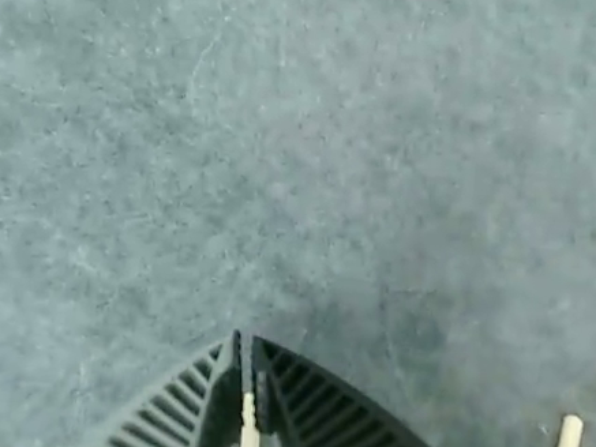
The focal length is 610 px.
- pixel (64,271) depth value (cm): 16.1
- pixel (559,383) depth value (cm): 19.9
- pixel (495,394) depth value (cm): 19.3
- pixel (308,29) depth value (cm): 18.8
- pixel (338,2) depth value (cm): 19.1
- pixel (431,255) depth value (cm): 19.1
- pixel (282,157) distance from viewpoint (cm): 18.1
